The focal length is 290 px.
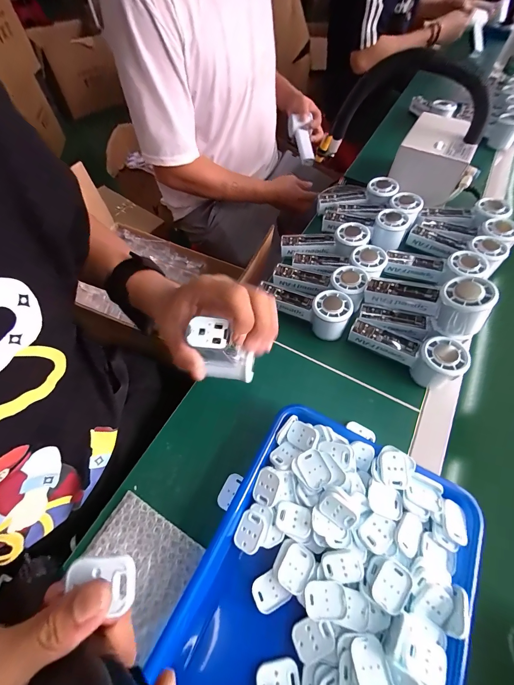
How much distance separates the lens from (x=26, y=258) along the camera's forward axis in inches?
8.71

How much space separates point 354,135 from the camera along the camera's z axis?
1.157m

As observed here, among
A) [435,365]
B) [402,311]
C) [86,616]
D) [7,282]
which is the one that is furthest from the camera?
[402,311]

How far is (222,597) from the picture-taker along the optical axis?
0.984 feet

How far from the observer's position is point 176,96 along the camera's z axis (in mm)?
566

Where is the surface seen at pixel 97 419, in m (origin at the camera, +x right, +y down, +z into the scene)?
(-0.194, 0.094, 0.353)

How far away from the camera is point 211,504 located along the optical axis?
13.56 inches

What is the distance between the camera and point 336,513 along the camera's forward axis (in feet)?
1.017

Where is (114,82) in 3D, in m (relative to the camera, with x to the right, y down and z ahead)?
(-0.992, -1.812, 2.014)

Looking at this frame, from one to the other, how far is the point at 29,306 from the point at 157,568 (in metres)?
0.296

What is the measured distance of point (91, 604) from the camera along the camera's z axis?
0.485 ft

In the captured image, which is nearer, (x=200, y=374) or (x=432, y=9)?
(x=200, y=374)

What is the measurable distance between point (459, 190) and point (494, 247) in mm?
160

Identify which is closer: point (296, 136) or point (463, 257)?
point (463, 257)

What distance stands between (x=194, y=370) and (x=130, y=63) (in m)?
0.640

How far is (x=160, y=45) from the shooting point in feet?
1.682

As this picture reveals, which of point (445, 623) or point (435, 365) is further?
point (435, 365)

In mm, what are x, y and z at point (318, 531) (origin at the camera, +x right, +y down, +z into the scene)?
(65, 199, 303)

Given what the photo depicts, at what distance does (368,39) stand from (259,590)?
1.381 m

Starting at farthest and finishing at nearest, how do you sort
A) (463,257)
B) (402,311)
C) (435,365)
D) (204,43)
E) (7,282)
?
(204,43), (463,257), (402,311), (435,365), (7,282)

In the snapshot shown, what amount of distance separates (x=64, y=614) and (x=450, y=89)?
43.46 inches

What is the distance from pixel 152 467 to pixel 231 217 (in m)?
0.682

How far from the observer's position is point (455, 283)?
364mm
